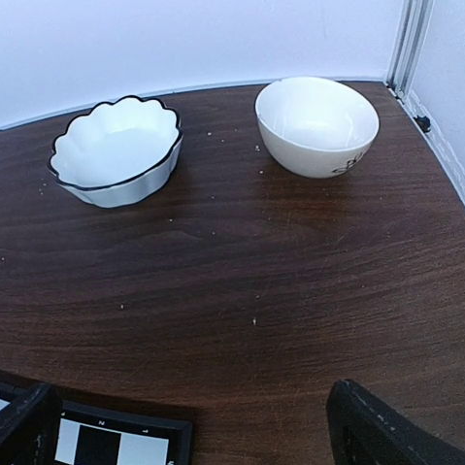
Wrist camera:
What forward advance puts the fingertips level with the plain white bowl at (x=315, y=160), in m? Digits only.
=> 0.195
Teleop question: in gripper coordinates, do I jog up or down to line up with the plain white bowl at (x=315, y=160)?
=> up
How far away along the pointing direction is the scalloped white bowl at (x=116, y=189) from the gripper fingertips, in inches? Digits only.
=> 8.4
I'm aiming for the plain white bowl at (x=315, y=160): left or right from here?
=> right
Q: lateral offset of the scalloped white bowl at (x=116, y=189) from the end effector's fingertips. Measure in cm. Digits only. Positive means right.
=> -6.7
